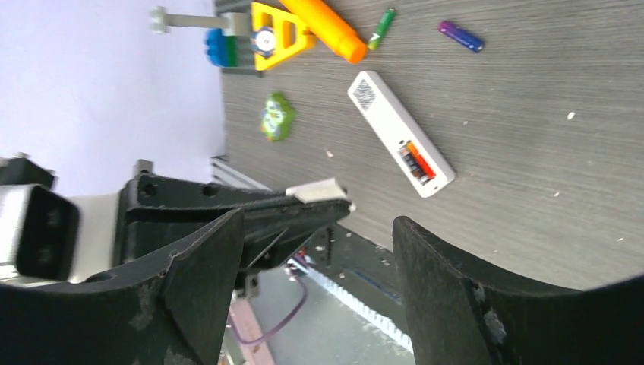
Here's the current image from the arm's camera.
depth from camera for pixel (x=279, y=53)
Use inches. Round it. 18 inches
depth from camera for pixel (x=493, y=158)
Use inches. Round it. 12 inches
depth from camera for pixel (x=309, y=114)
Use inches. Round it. 18 inches
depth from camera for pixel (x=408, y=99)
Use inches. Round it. 14 inches
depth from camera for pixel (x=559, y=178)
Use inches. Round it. 10 inches
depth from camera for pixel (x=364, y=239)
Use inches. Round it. 17 inches
